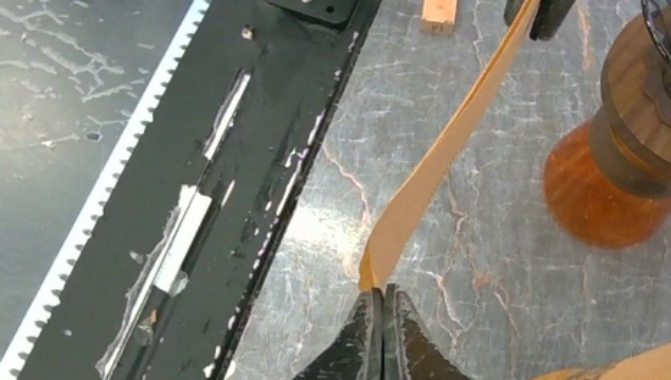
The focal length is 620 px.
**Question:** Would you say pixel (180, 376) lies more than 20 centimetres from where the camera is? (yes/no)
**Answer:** yes

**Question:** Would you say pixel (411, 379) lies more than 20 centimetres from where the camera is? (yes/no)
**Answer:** no

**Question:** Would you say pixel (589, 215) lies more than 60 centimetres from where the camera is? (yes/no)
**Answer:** no

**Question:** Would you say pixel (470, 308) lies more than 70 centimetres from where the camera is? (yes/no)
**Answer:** no

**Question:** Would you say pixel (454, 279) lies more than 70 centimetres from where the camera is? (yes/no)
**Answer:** no

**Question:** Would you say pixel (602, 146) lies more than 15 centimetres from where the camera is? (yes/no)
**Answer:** yes

